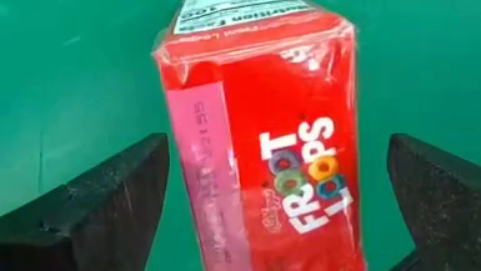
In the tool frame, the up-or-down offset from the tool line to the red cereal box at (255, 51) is 3 centimetres up.
